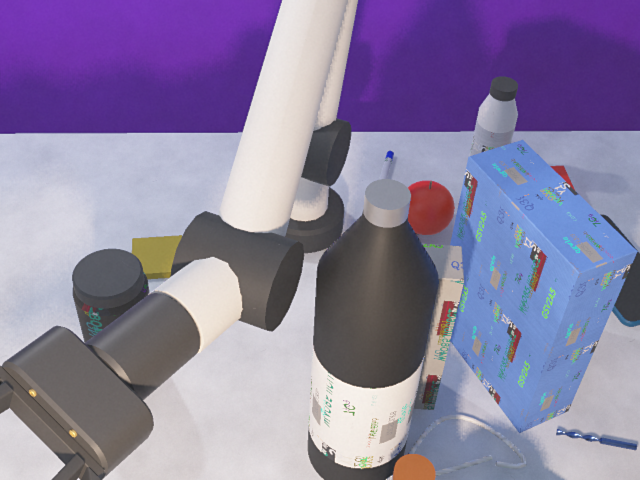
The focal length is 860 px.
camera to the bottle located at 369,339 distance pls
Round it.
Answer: 0.60m
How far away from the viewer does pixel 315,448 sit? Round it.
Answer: 0.74m
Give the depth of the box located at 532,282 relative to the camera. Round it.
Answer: 0.71m
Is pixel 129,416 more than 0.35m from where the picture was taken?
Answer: Yes
